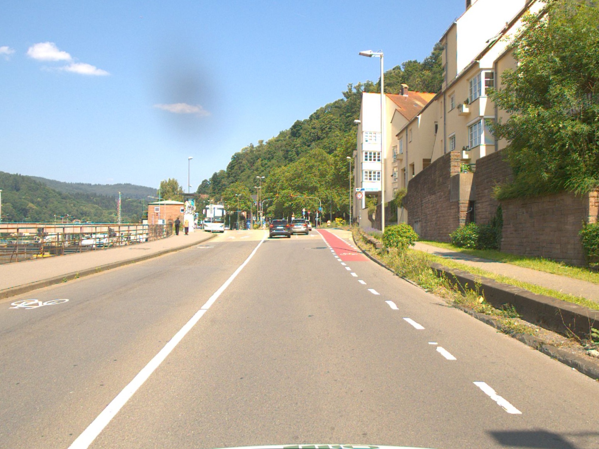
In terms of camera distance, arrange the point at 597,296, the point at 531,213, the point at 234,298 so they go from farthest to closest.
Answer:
1. the point at 531,213
2. the point at 234,298
3. the point at 597,296

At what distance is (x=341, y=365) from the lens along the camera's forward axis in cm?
651

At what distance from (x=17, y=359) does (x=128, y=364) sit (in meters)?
1.40

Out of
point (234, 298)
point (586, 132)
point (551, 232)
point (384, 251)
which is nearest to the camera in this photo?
point (234, 298)

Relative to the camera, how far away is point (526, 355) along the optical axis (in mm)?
7301

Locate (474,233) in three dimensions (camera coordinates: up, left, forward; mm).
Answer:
(-342, -6804, 23583)

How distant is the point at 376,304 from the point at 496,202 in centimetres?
1505

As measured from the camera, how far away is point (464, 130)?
38172mm

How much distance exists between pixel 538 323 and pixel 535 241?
11.1 metres

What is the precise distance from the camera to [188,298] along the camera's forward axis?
12.1 metres

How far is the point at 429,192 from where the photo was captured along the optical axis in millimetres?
34300

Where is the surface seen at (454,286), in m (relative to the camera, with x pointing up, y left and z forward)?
(-1.30, -3.43, 13.36)

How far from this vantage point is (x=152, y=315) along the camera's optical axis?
993cm

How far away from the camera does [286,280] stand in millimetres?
15941

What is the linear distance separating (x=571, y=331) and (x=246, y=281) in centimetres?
893

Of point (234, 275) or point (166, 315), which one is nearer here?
point (166, 315)

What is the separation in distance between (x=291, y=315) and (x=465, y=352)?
342 cm

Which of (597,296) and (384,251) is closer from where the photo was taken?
(597,296)

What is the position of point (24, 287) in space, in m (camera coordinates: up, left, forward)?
(-1.35, 6.14, 13.50)

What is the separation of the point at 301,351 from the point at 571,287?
702 centimetres

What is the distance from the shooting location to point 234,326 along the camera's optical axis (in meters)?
8.85

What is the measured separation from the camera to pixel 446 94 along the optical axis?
42.4m

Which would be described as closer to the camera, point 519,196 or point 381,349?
point 381,349
